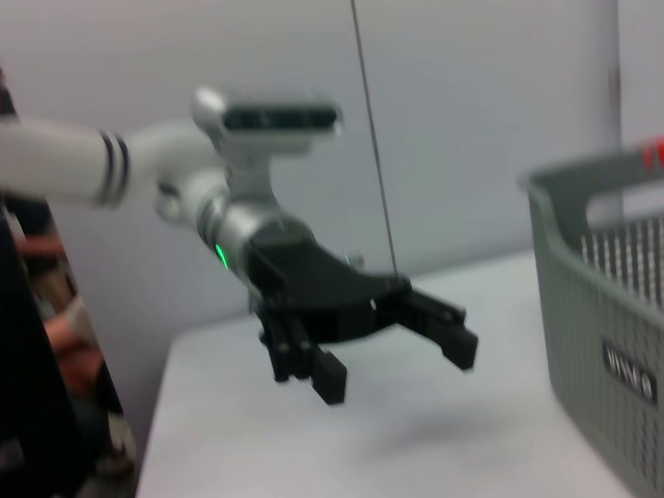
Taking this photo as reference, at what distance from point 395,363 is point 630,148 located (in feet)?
0.929

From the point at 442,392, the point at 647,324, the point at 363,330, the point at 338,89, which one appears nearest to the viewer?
the point at 647,324

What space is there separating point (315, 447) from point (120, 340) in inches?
14.97

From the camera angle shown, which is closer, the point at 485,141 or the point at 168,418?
the point at 168,418

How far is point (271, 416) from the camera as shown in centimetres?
57.5

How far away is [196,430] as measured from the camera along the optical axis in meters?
0.580

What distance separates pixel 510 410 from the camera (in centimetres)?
51.5

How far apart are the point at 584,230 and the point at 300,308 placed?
10.23 inches

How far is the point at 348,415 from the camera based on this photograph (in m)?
0.552

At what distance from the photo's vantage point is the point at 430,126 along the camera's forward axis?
0.762m

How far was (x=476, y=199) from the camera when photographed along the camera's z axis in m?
0.805

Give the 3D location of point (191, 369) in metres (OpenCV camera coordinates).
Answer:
(-0.161, 0.129, 0.694)

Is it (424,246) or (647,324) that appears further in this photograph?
(424,246)

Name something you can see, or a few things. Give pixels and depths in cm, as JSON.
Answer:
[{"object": "bin wall", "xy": [607, 312], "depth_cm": 37.7}]

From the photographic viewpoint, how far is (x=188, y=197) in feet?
1.651

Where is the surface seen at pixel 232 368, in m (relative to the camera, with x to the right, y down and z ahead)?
(-0.113, 0.125, 0.676)

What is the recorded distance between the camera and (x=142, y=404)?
830 millimetres

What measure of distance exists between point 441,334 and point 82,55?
0.497 m
